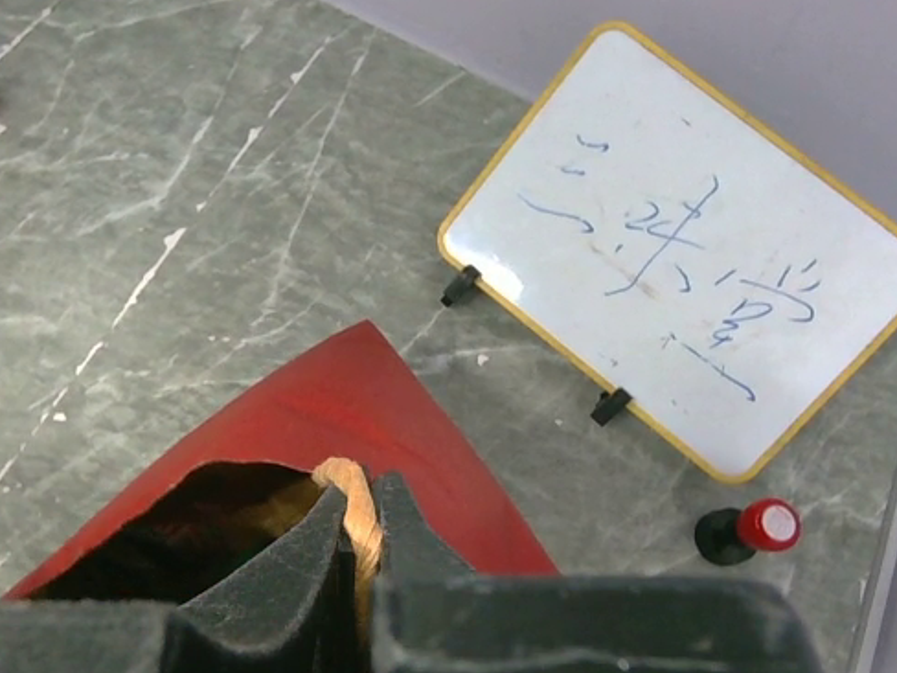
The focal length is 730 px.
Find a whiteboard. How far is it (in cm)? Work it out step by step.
Location: (671, 247)
Edge pixels: (523, 123), (843, 382)
Size in pixels = √((843 − 523)² + (382 − 123)²) = 412 px
Real size ≈ 29.7 cm
Distance = focal length × real size / size in pixels = 730 × 29.7 / 412 = 52.6 cm
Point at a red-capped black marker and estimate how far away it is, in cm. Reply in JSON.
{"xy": [728, 536], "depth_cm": 51.3}
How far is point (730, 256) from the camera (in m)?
0.52
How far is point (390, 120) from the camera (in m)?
0.64
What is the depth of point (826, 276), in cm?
50.6
